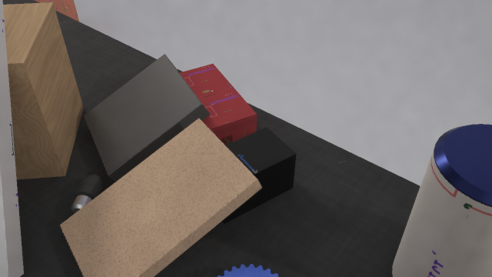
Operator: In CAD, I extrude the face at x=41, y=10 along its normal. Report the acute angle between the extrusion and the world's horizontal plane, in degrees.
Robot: 90
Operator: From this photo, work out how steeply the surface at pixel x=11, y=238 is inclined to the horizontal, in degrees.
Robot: 90
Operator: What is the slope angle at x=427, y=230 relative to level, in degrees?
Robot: 90
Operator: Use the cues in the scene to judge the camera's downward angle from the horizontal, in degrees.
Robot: 41
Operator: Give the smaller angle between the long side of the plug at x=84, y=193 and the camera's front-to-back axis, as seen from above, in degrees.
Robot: 6
